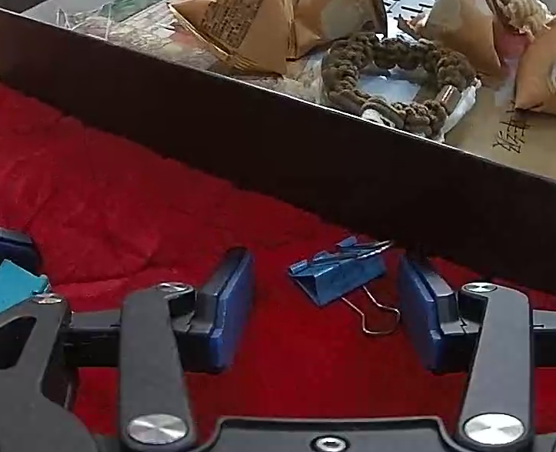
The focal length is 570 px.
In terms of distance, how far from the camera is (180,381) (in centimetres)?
7.3

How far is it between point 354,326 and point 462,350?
66 mm

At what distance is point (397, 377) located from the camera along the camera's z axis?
14.9cm

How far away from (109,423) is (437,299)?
83 millimetres

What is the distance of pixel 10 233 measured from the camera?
0.534ft

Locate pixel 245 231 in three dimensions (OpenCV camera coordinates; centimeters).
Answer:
(-1.0, 0.2, 18.6)

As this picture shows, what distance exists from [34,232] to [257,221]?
0.076 meters

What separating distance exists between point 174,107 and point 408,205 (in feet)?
0.281

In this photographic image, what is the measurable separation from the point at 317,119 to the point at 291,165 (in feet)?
0.073

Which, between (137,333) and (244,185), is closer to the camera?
(137,333)

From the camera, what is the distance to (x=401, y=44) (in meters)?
0.237

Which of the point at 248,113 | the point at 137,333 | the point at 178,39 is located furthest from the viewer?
the point at 178,39

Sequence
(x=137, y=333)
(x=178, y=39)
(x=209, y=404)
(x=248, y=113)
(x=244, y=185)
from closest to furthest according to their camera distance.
(x=137, y=333)
(x=209, y=404)
(x=248, y=113)
(x=244, y=185)
(x=178, y=39)

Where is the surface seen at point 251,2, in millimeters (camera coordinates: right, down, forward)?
(-12, -90, 222)

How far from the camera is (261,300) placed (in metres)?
0.167

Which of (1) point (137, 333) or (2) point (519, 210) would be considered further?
(2) point (519, 210)

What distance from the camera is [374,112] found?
19.7cm

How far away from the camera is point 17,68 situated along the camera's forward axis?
230 millimetres

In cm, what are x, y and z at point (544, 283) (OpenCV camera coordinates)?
(8.1, 2.0, 16.4)

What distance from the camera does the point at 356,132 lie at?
6.37 inches

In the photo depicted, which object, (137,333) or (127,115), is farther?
(127,115)

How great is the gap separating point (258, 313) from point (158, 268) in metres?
0.035

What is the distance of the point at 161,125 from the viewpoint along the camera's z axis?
0.664ft
